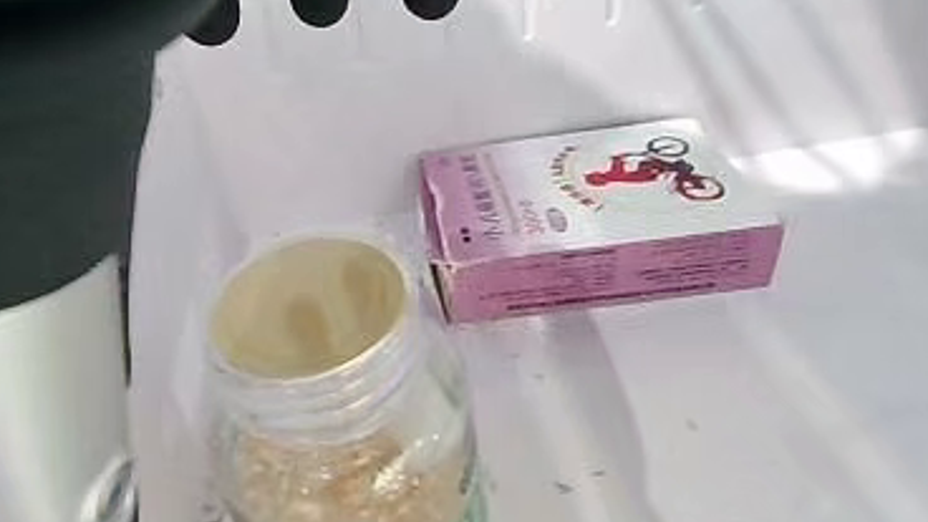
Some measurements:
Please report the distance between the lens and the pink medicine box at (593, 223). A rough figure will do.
26 centimetres

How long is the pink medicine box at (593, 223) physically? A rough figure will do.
11 centimetres

